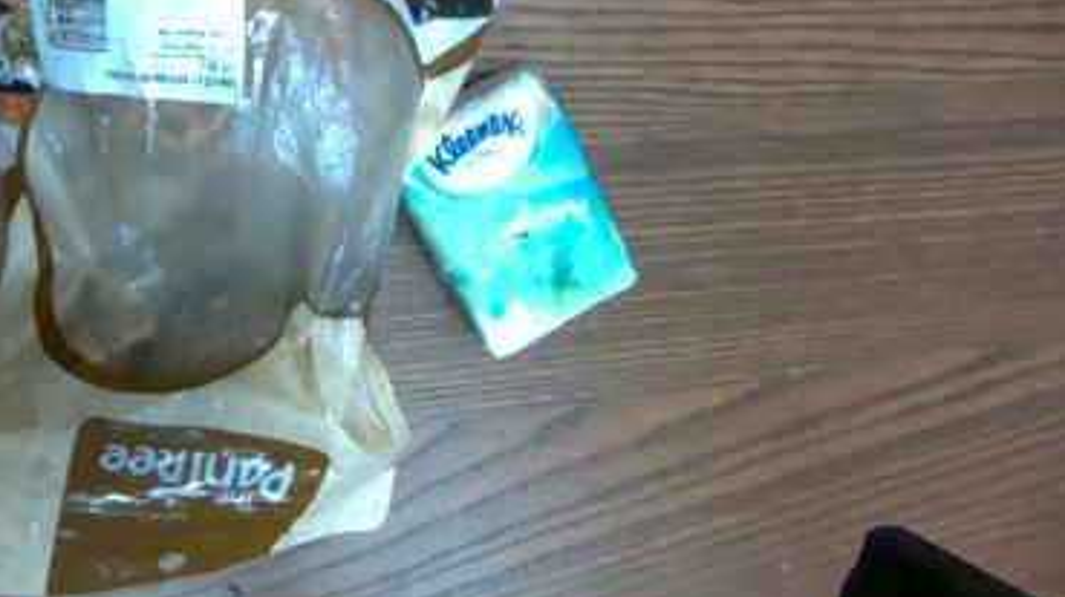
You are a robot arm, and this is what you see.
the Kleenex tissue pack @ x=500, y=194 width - 0.05 metres
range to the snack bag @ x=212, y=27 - 0.22 metres
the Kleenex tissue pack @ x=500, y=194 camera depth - 0.27 metres
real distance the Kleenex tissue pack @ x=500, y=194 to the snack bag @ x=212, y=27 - 0.10 metres
